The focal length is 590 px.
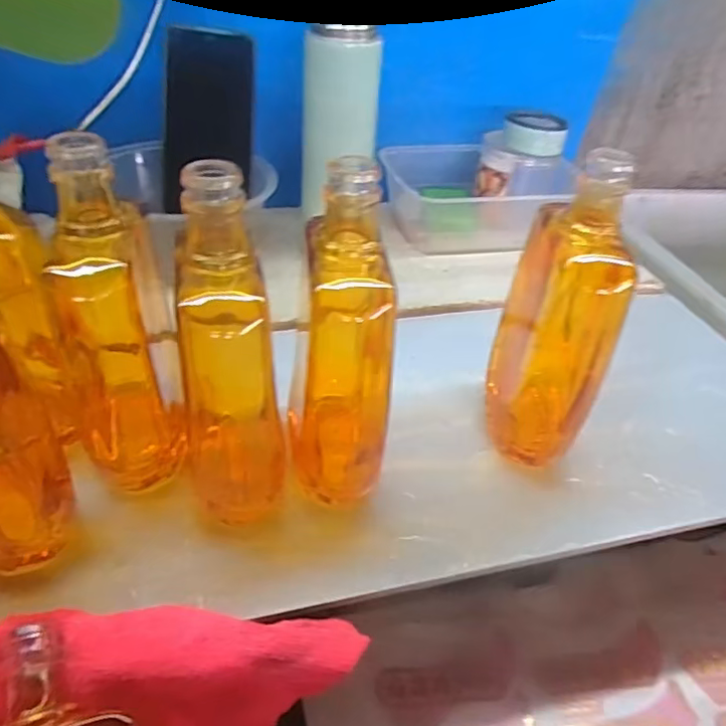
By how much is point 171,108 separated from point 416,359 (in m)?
0.296

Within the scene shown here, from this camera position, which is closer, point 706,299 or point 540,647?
point 540,647

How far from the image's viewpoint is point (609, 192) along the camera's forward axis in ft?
1.050

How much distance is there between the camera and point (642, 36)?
2.131 feet

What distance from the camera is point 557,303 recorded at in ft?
1.081

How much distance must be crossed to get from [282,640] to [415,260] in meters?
0.403

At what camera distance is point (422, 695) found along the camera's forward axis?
39.9 centimetres

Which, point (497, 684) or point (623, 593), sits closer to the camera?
point (497, 684)

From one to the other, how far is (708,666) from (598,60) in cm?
59.8

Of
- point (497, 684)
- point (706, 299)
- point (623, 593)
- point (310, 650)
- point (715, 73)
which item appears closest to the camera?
point (310, 650)

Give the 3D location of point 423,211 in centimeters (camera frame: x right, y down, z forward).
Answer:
(6.6, -16.4, 64.0)

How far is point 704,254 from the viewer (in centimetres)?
80.2

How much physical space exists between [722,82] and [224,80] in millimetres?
597

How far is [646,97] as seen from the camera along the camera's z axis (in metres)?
0.703

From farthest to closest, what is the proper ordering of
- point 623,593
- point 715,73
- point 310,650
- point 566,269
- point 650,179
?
1. point 650,179
2. point 715,73
3. point 623,593
4. point 566,269
5. point 310,650

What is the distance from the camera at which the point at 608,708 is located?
1.308 ft

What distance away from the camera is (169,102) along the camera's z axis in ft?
1.636

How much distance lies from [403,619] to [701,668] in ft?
0.710

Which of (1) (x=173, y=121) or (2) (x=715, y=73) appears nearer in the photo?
(1) (x=173, y=121)

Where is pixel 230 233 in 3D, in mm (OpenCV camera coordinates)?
(-61, -60, 274)

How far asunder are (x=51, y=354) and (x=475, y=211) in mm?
442

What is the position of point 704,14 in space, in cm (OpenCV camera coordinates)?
(37.6, -38.3, 65.2)

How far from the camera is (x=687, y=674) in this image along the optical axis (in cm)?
42.2
